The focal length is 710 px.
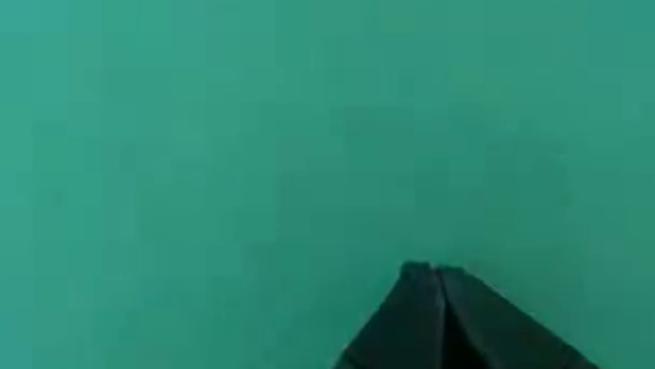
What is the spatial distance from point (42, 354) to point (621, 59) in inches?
3.80

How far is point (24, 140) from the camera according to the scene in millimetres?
113

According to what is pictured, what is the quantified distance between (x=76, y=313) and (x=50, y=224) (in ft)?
0.047

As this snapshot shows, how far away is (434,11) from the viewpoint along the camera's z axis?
0.354 ft

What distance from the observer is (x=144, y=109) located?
0.366 feet

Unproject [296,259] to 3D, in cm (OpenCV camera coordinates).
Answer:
(-0.4, 1.1, 10.5)

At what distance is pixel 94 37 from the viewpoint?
11.5 cm

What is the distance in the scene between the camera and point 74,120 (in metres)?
0.113

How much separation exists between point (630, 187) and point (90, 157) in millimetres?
81

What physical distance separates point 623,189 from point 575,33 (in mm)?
25

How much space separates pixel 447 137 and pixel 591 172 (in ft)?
0.070

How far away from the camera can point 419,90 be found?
0.106 meters

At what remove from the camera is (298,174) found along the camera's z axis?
107 mm

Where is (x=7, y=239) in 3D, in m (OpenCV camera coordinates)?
(-0.048, 0.008, 0.111)

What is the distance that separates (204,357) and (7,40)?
60mm

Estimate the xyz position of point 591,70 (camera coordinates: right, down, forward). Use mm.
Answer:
(39, -17, 103)

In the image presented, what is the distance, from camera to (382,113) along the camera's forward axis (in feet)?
0.349

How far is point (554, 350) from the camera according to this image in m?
0.075
